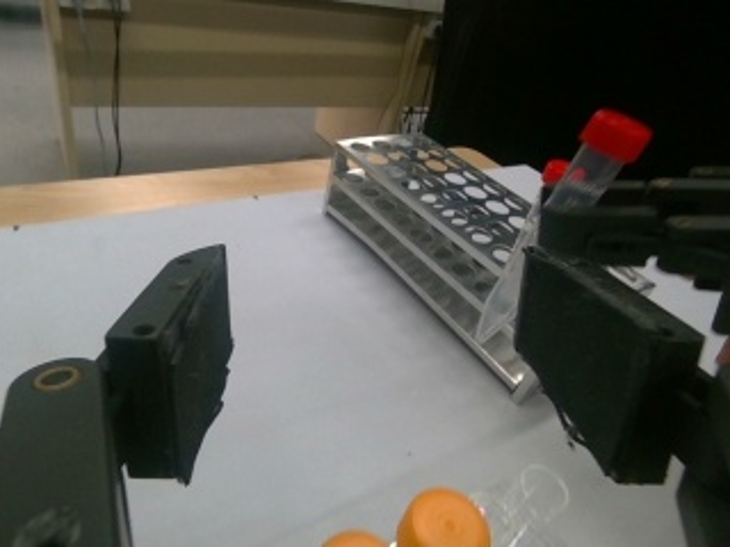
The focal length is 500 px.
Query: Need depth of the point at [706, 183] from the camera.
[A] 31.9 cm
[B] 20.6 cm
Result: [B]
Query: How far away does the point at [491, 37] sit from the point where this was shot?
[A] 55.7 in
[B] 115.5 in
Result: [A]
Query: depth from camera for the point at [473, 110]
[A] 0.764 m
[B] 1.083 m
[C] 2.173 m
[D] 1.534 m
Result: [D]
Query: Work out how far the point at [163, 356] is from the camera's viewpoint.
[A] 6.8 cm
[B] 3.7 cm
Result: [A]
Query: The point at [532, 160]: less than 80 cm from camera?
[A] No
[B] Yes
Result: [A]
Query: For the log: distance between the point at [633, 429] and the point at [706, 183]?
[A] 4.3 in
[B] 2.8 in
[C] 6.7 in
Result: [C]
